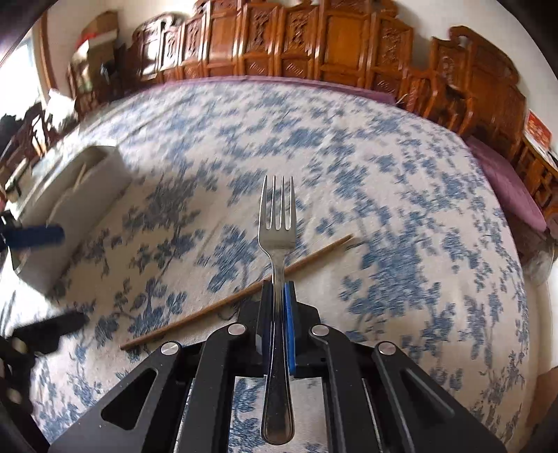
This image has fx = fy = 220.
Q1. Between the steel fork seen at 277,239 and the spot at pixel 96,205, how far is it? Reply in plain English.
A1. Close to 21.7cm.

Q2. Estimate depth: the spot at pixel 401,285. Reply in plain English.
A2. Looks like 14.8cm.

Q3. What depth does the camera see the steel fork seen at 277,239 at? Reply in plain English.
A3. Roughly 14.7cm from the viewpoint.

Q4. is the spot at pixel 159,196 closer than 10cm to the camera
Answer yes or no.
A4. no

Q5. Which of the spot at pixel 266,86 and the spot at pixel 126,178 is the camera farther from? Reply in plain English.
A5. The farther one is the spot at pixel 266,86.

